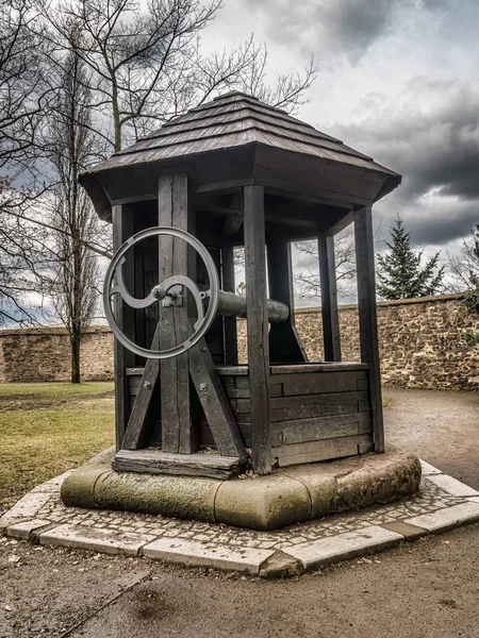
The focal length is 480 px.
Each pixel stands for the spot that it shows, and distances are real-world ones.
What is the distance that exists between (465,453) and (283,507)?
4450mm

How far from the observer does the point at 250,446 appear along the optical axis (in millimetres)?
3840

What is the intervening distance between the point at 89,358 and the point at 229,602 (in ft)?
74.2

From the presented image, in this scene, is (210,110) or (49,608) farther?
(210,110)

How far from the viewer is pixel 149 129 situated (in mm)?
11875

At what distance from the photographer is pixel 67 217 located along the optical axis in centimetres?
1773

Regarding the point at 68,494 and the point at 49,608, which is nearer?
the point at 49,608

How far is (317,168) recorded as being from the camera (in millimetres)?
4125

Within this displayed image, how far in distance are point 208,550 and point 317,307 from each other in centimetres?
1598

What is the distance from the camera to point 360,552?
2.91m

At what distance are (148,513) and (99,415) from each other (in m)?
7.13

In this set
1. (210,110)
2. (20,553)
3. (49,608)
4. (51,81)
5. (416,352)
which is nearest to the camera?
(49,608)

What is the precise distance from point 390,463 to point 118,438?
236cm

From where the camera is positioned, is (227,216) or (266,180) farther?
(227,216)

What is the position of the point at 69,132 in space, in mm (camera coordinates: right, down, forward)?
(-5951, -6548, 16781)

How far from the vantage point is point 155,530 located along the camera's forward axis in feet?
10.8

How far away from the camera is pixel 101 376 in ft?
77.7

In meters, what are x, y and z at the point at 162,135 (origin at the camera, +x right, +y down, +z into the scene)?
(-0.73, -1.74, 4.55)

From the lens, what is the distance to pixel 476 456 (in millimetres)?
6402

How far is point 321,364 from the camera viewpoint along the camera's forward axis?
4.52m

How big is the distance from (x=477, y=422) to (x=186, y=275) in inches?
301

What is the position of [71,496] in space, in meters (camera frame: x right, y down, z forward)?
(-1.33, 1.41, 3.81)

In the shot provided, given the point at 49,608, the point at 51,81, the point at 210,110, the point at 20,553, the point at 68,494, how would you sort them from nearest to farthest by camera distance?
the point at 49,608 < the point at 20,553 < the point at 68,494 < the point at 210,110 < the point at 51,81
